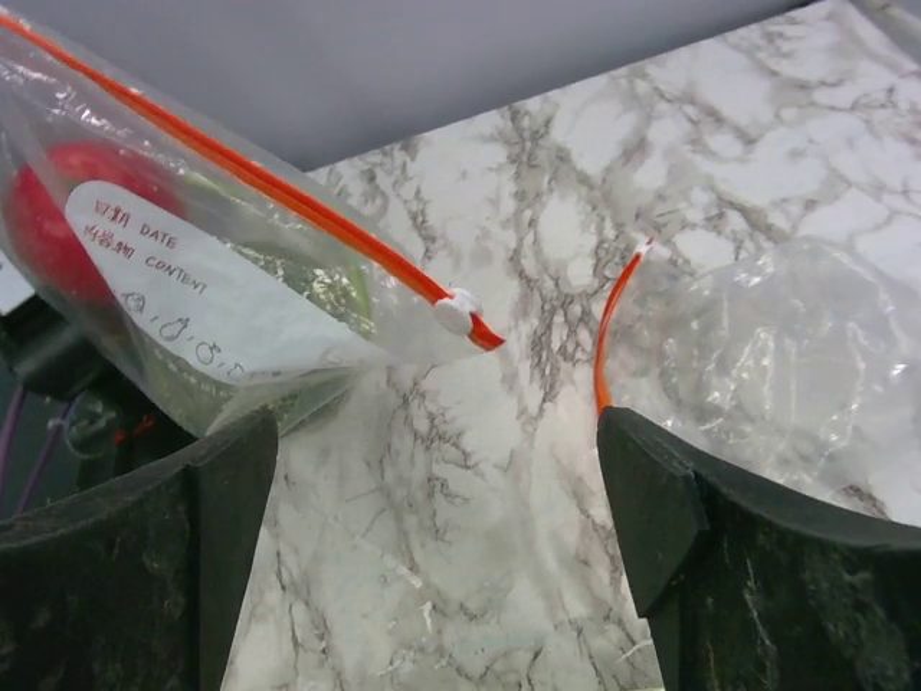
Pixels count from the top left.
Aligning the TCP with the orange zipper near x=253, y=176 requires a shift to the left.
